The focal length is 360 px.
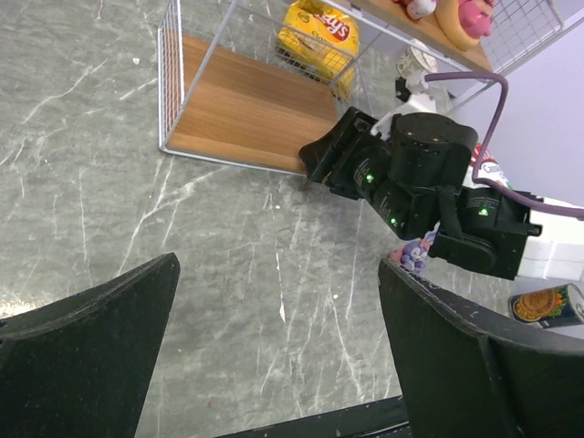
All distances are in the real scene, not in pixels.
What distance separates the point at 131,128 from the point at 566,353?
44.2 centimetres

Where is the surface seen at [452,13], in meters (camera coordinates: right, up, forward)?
(0.156, 0.202, 0.342)

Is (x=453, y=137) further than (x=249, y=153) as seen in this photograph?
No

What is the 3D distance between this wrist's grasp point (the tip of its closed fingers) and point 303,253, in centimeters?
32.9

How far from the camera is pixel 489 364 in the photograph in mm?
65

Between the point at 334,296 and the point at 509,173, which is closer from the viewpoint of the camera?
the point at 334,296

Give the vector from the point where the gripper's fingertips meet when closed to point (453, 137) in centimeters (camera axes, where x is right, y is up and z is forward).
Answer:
(14.3, 8.9, 15.1)

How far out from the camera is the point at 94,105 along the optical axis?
395mm

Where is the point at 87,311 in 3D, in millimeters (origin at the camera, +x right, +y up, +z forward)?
(-50, -22, 86)

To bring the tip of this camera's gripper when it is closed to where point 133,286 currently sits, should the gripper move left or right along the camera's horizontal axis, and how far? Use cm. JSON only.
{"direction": "left", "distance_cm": 4.2}

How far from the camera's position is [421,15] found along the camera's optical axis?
315 mm

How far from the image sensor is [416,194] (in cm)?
33.6

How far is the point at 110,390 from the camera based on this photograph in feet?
0.317

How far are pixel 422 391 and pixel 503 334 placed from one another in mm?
37

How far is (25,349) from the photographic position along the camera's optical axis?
0.066 meters

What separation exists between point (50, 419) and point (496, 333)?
0.094 metres

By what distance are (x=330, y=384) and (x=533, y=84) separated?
32.62 inches

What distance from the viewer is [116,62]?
16.96 inches

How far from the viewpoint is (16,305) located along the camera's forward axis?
0.959 ft

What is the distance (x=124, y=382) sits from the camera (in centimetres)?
10.4

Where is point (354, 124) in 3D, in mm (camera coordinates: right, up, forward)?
(73, 110, 407)

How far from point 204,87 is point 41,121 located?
0.648ft

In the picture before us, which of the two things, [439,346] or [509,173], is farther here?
[509,173]

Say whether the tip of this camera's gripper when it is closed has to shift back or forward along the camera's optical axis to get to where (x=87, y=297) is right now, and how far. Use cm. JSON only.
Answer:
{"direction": "back", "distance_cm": 5.4}

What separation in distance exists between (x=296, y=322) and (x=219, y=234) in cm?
14.0

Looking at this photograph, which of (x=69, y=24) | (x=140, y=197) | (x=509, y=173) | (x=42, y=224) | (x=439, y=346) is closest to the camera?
(x=439, y=346)

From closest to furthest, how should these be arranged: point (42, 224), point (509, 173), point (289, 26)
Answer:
point (42, 224)
point (289, 26)
point (509, 173)
